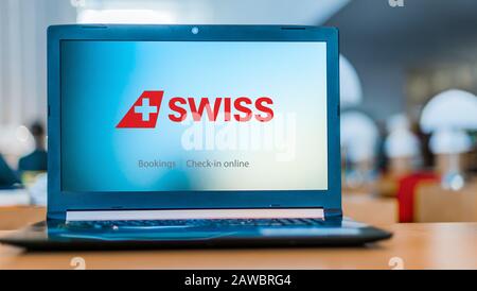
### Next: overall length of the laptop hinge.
0.34 metres

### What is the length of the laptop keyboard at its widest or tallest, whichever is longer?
0.32 metres

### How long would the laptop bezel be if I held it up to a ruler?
0.38 metres

